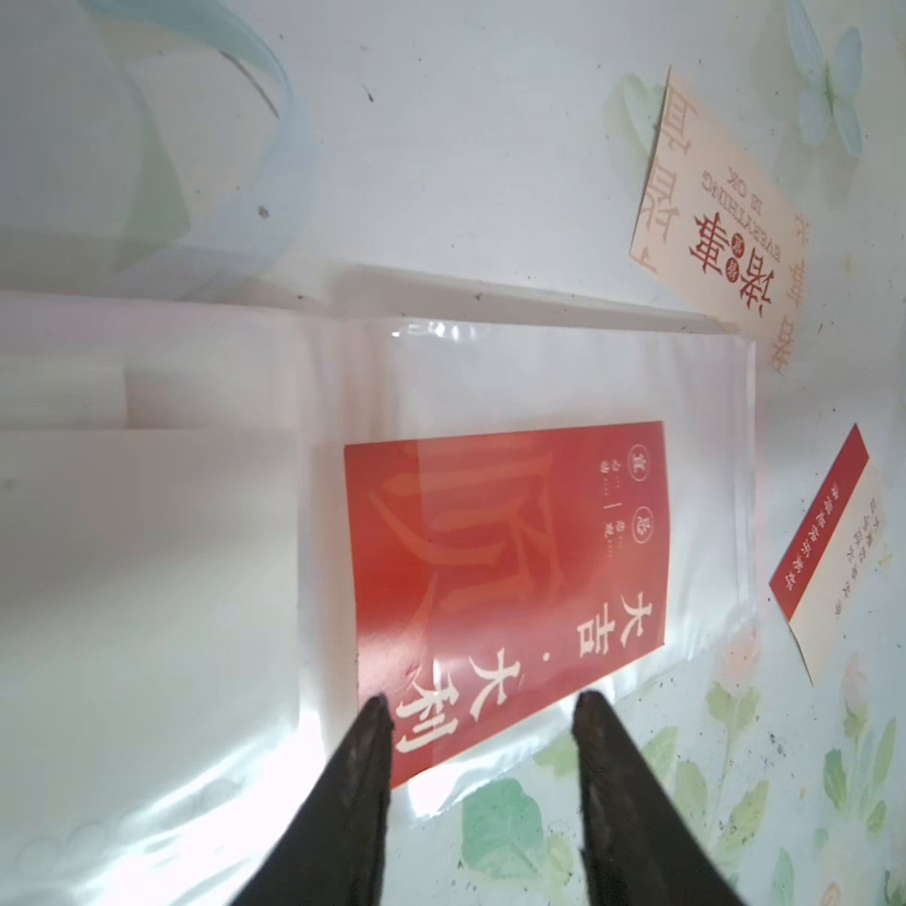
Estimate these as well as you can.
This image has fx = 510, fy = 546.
Were both items moved onto the same ray from the camera without changing their distances, which would be the occluded one, the peach card near (719, 237) or the red card near (508, 533)?
the peach card
If you read the image row by row starting at the top edge, which of the peach card near (719, 237) or the red card near (508, 533) comes up first?
the peach card
Reading the image from its top edge downward, does the peach card near (719, 237) come after the red card near (508, 533)?
no
If the arm picks up the red card near (508, 533) and sets it down on the red-striped card near (825, 564), is its sideways motion in the image rightward?
yes
For a grab at the centre of this view, which way would the grab be too far relative to the red-striped card near (825, 564), left or right?
left
When passing the red card near (508, 533) over to the peach card near (719, 237), does the object travel rightward in the photo?
yes
